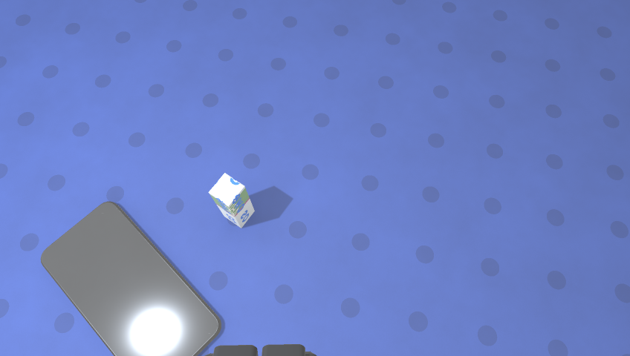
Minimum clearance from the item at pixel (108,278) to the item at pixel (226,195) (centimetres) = 6
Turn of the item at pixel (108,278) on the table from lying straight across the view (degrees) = 44
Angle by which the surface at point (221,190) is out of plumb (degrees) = 90
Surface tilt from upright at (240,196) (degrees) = 1
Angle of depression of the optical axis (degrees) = 68
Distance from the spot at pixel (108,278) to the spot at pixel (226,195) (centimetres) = 13
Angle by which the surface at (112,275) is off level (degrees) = 0
